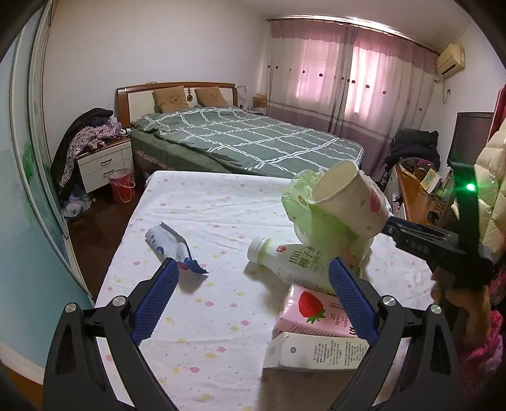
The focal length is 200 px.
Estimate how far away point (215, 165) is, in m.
1.087
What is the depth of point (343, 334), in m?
0.155
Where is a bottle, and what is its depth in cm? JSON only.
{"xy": [299, 264], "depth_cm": 22.0}
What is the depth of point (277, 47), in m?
2.586
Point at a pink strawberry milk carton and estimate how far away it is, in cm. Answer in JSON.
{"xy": [308, 311], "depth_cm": 17.8}
